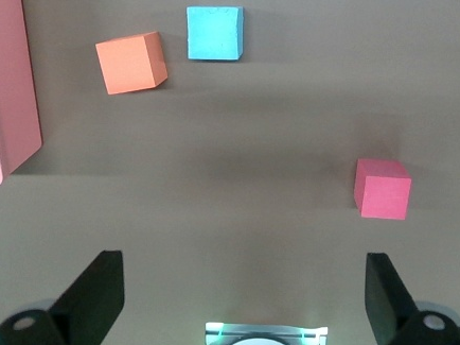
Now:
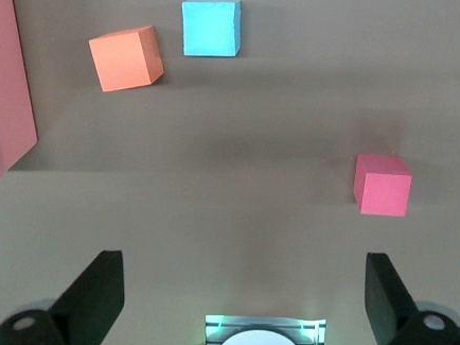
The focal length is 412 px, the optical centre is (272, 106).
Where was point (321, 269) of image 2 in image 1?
[322, 274]
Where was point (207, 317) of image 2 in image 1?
[207, 326]
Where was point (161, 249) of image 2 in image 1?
[162, 255]
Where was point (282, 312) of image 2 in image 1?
[283, 320]
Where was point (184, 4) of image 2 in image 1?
[189, 10]
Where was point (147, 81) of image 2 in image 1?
[152, 84]
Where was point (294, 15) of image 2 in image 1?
[295, 21]
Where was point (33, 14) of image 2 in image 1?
[41, 20]
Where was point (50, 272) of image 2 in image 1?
[51, 277]
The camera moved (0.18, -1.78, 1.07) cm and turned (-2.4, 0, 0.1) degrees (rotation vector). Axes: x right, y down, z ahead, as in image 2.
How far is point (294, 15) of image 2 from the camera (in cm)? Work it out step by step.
Match in image 1: (295, 21)
Lens distortion: small
Corrected for the turn = (295, 21) rotated by (2.4, 0, -0.1) degrees = (295, 3)
Parallax in y = 3 − 15 = -12 px
Pixels from centre = 3 − 106 = -103 px
Depth = (focal length × move down − pixels from centre × move ahead) / parallax = (412 × (-1.78) − (-103) × 1.07) / (-12) = (-733.36 − (-110.21)) / (-12) = -623.15 / (-12) = 51.9 cm
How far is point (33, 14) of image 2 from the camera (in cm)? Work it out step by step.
Match in image 1: (41, 20)
Lens distortion: small
Corrected for the turn = (41, 20) rotated by (2.4, 0, -0.1) degrees = (39, 2)
Parallax in y = 2 − 14 = -12 px
Pixels from centre = 2 − 106 = -104 px
Depth = (focal length × move down − pixels from centre × move ahead) / parallax = (412 × (-1.78) − (-104) × 1.07) / (-12) = (-733.36 − (-111.28)) / (-12) = -622.08 / (-12) = 51.8 cm
